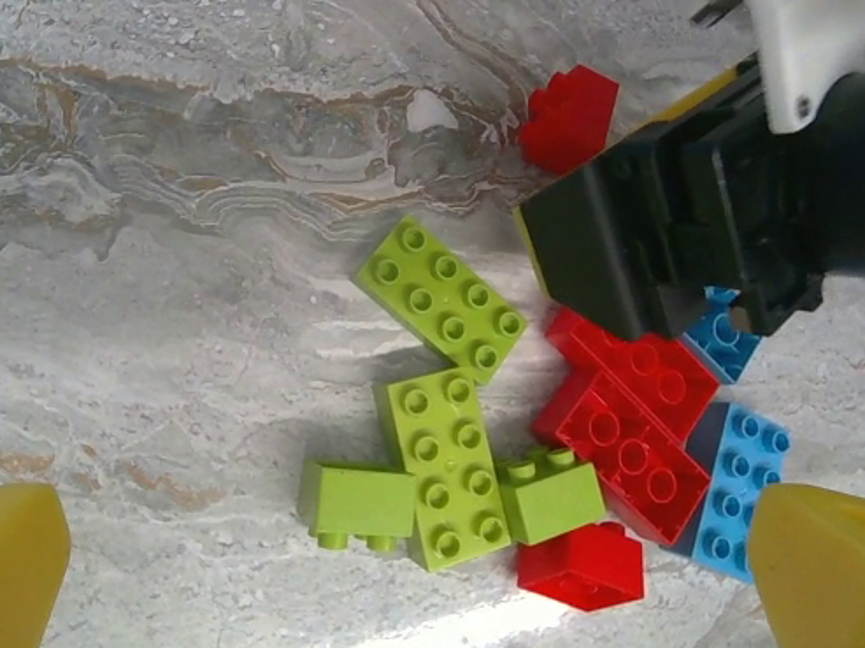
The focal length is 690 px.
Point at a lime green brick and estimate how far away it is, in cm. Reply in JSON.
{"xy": [416, 280], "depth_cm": 25.4}
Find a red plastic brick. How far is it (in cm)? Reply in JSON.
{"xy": [588, 569], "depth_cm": 23.0}
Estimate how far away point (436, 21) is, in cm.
28.6
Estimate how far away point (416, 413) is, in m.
0.231
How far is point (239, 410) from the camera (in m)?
0.236
